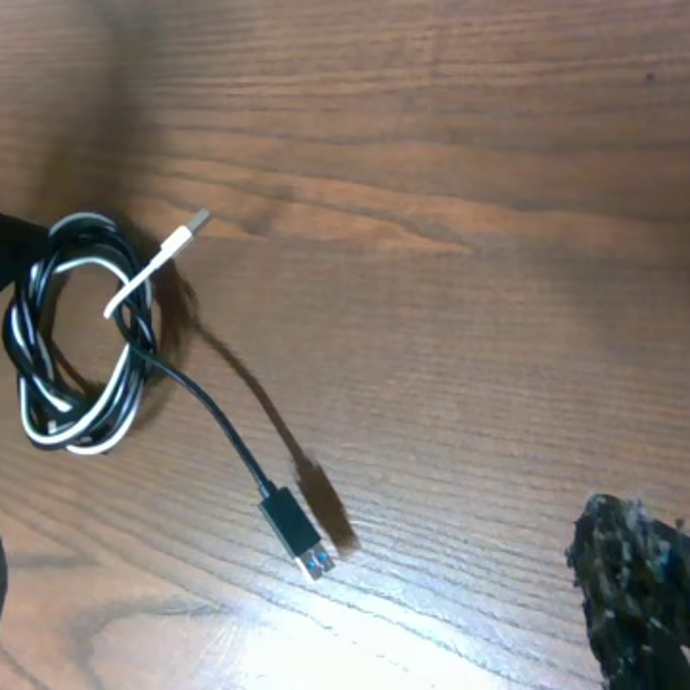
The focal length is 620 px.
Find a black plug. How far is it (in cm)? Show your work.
Pixel: (298, 533)
Edge pixels: (273, 495), (323, 574)
Size in pixels = √((323 - 273)² + (574 - 495)²) = 93 px
Actual size ≈ 4.1 cm
Distance from the camera = focal length · actual size / size in pixels = 620 · 4.1 / 93 = 27.3 cm
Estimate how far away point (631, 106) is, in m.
0.25
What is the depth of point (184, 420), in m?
0.32
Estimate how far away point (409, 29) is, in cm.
29.8
